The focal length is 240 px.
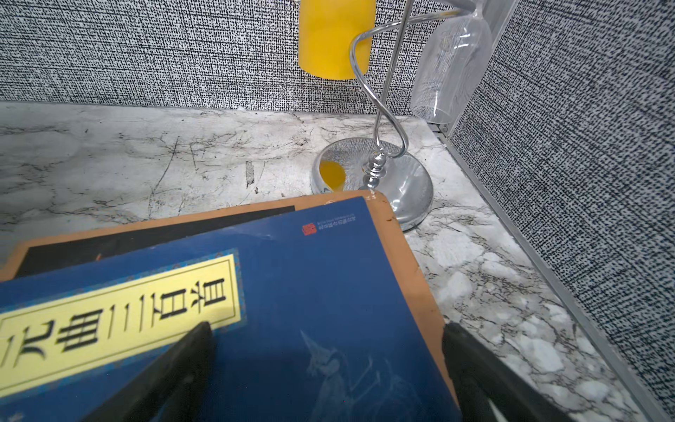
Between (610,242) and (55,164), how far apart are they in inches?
25.15

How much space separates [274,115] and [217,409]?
0.395m

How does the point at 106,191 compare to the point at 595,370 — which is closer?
the point at 595,370

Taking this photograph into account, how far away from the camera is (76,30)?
316 millimetres

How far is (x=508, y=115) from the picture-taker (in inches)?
14.65

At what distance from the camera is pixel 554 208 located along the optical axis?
1.032 ft

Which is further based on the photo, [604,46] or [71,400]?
[604,46]

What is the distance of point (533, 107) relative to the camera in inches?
13.23

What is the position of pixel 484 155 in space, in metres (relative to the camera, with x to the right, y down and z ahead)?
(0.273, -0.083, 0.417)

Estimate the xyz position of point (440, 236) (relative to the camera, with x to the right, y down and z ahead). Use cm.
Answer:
(12.3, 3.1, 26.2)

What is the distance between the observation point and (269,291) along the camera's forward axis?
0.330 ft

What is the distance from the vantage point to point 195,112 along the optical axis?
0.393m

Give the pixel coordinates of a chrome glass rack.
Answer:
(398,175)

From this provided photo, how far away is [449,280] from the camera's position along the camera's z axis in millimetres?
226

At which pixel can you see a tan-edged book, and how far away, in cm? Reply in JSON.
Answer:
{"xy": [405, 251], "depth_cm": 12.5}

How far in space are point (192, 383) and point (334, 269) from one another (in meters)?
0.063

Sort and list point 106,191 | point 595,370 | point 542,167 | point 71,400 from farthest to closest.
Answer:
point 542,167 → point 106,191 → point 595,370 → point 71,400

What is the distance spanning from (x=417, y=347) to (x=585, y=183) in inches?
13.26

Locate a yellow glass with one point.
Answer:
(336, 36)

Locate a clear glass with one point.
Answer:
[449, 62]

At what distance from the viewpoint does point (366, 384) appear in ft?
0.286
